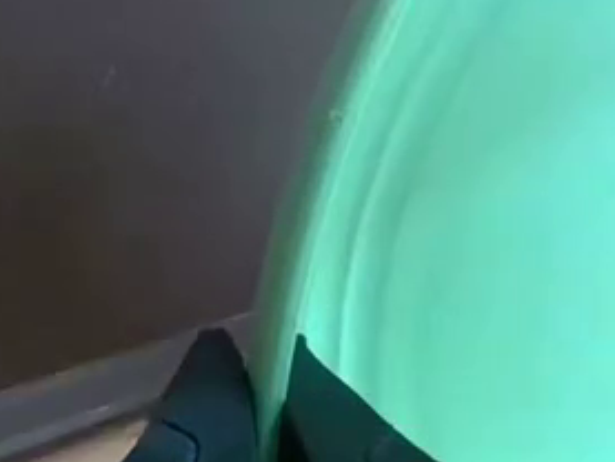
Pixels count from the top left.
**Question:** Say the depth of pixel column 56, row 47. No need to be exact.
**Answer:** 0.27 meters

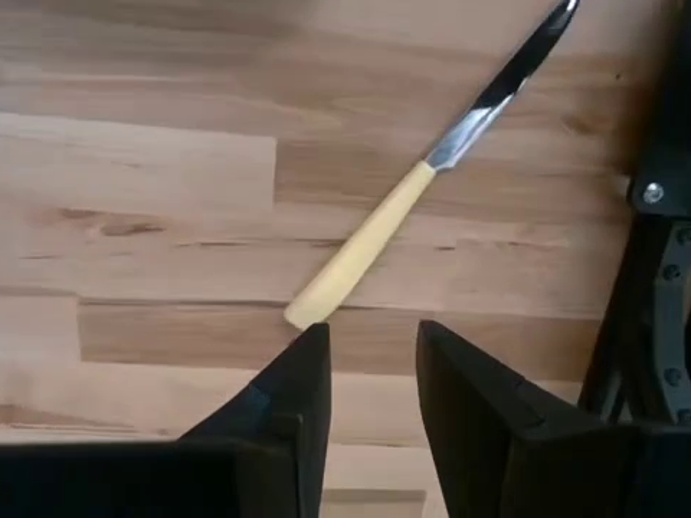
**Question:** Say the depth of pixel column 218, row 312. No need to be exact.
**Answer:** 0.26 meters

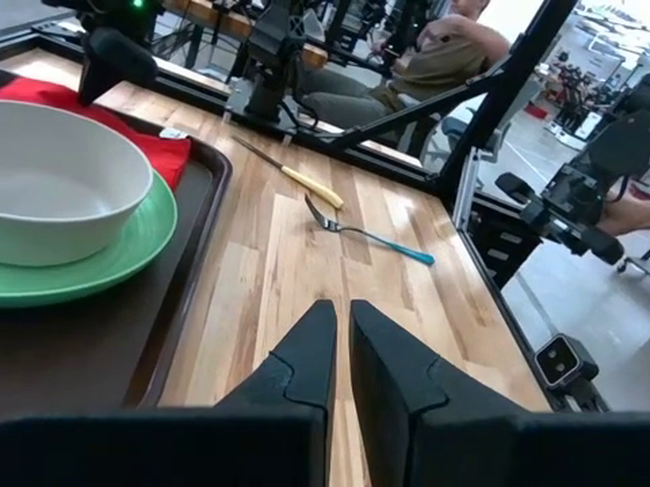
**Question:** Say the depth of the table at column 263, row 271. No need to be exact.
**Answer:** 0.45 meters

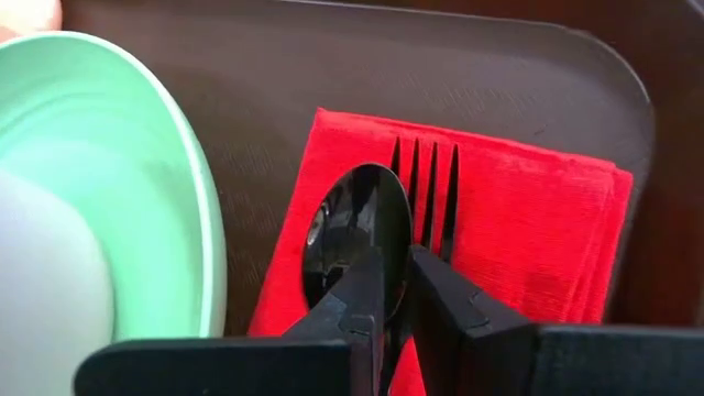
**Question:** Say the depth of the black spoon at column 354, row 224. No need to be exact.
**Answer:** 0.12 meters

